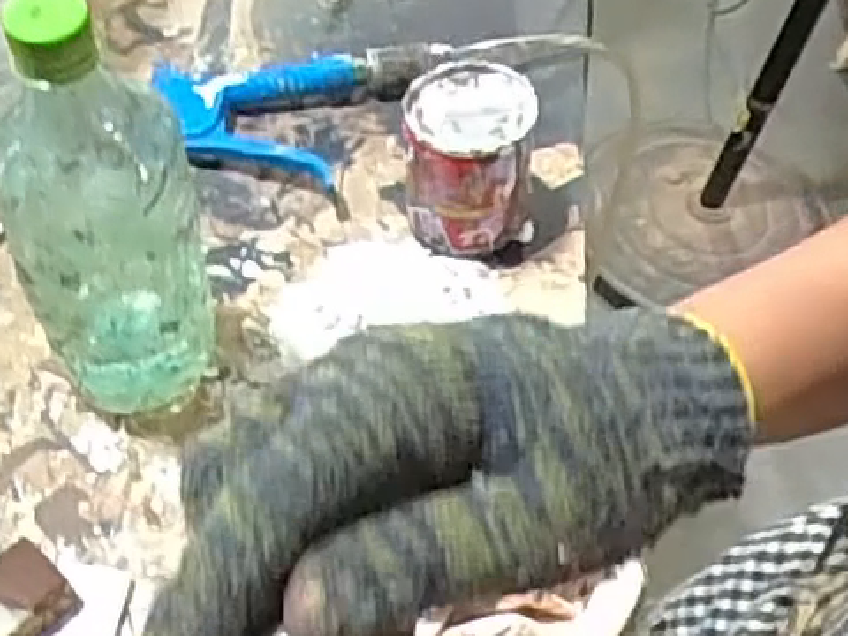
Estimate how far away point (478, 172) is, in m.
0.544
